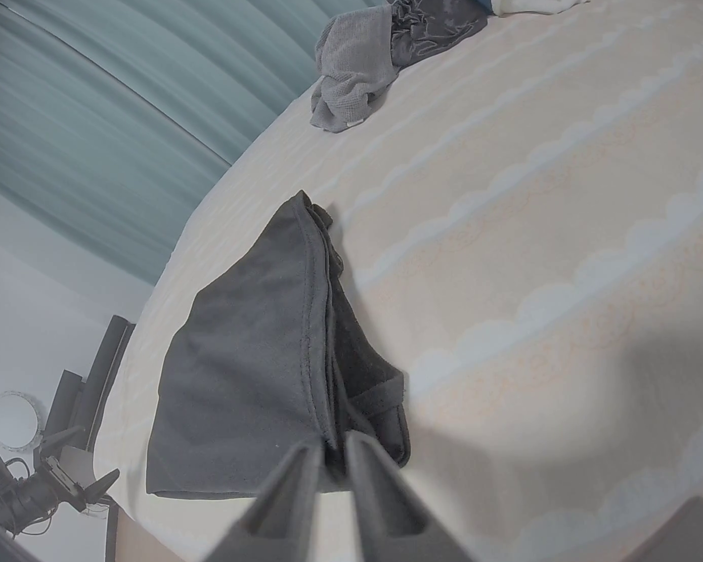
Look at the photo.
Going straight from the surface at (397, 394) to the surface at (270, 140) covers 86.9 cm.
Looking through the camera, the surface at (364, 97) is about 30.1 cm away.
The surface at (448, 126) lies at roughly 19.7 cm from the camera.
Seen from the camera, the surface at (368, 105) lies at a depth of 35.0 cm.
